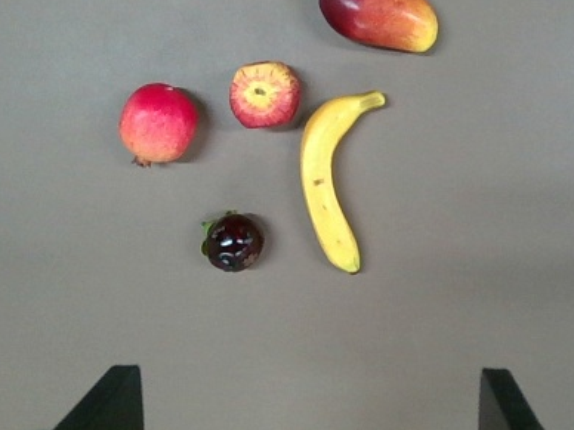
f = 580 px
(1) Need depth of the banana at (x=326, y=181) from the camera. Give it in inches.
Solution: 22.9 in
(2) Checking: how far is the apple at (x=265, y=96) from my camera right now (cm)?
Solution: 54.9 cm
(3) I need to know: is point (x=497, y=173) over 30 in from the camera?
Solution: no
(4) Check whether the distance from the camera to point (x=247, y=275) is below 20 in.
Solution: no
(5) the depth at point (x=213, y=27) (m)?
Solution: 0.606 m
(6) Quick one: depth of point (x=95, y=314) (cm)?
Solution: 68.2 cm
